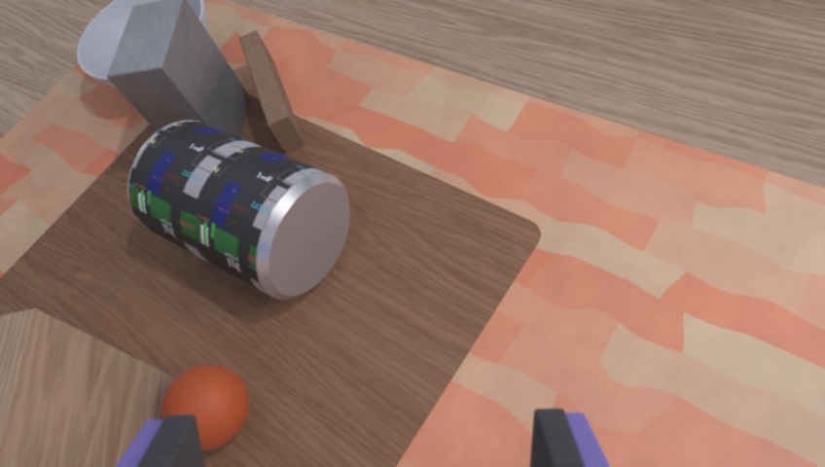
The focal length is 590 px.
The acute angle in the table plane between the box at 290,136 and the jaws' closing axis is 70 deg.
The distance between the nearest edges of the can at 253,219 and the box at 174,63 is 0.7 centimeters.
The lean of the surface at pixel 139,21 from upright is 90 deg.
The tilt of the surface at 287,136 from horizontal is 90 deg.
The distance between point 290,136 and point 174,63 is 8.3 centimeters.
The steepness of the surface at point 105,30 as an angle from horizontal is 69 deg.
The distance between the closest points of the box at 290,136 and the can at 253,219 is 2.1 centimeters.
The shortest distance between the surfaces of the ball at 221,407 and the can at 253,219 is 4.3 centimeters.
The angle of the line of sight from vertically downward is 32 deg.
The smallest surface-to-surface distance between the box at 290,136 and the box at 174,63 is 1.2 centimeters.
